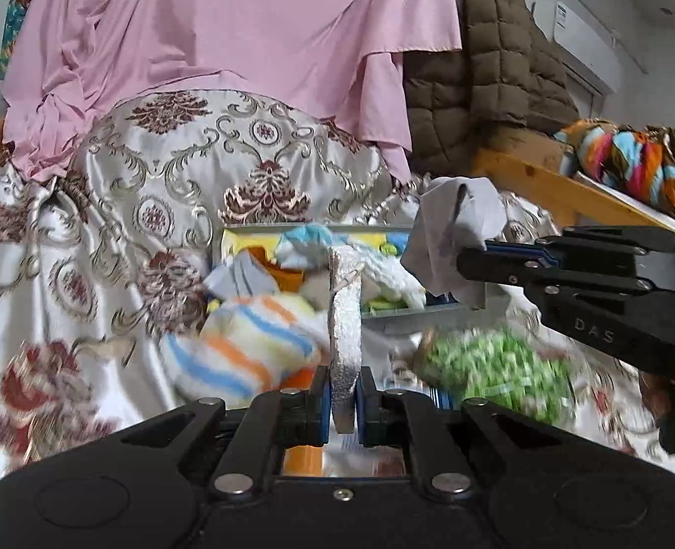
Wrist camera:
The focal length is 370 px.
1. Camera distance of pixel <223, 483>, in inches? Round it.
About 2 in.
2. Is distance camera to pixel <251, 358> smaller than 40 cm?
Yes.
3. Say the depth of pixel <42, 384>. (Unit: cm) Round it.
About 16 cm.
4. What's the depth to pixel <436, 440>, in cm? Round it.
About 7 cm.
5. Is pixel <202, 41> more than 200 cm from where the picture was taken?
No.
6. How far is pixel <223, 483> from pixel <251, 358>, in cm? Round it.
About 19 cm.
